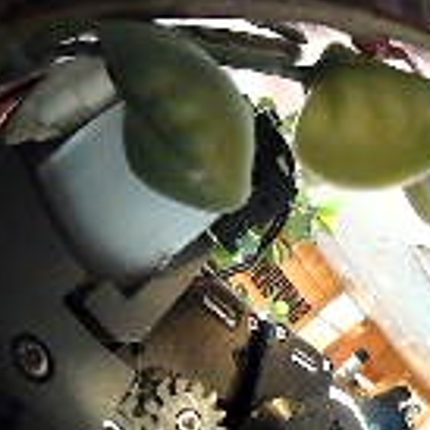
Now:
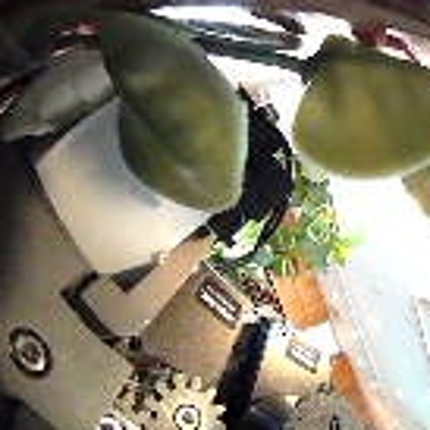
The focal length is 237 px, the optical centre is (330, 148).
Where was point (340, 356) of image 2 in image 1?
[365, 321]
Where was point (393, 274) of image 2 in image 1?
[388, 230]
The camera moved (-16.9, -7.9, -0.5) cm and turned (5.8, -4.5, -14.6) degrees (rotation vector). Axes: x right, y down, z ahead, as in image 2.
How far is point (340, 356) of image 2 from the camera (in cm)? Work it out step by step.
In image 1: (365, 321)
Lens distortion: too large to triangulate
Depth by eye ≈ 566.3 cm
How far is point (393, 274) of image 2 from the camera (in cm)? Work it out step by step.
In image 1: (388, 230)
Lens distortion: too large to triangulate
Depth by eye ≈ 287.5 cm
